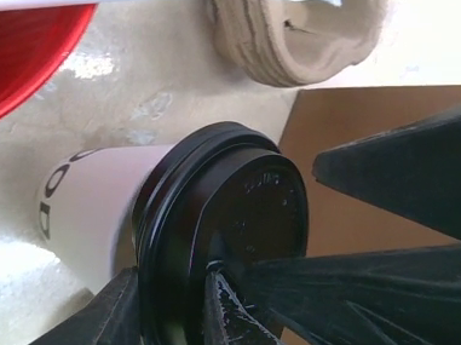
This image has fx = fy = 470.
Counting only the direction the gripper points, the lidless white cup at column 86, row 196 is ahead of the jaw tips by 4.3 cm.
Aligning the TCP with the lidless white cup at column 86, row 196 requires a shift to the left.
